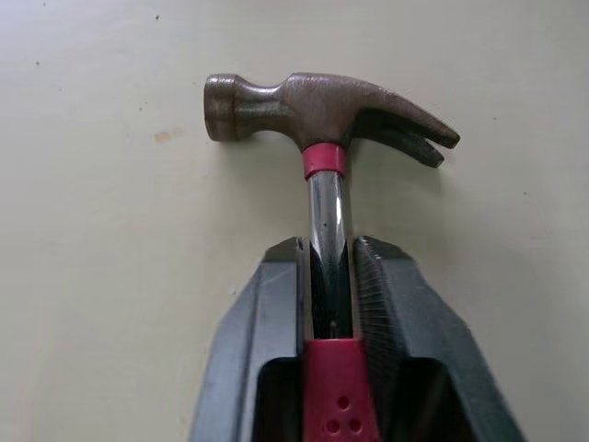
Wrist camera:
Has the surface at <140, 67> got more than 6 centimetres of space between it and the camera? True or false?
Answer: True.
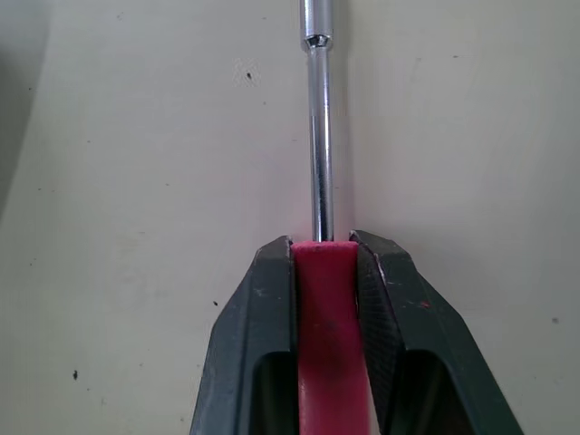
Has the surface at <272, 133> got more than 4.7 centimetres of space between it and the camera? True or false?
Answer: True.
